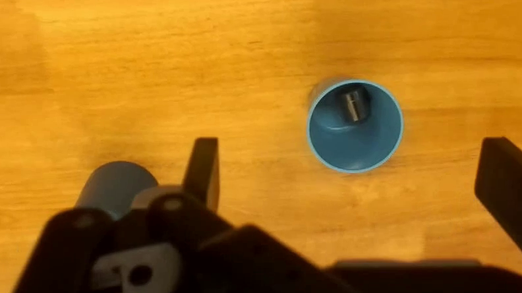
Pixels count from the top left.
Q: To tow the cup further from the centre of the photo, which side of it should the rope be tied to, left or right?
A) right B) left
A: A
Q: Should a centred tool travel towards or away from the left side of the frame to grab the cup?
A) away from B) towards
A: A
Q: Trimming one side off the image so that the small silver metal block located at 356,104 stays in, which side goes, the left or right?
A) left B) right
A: A
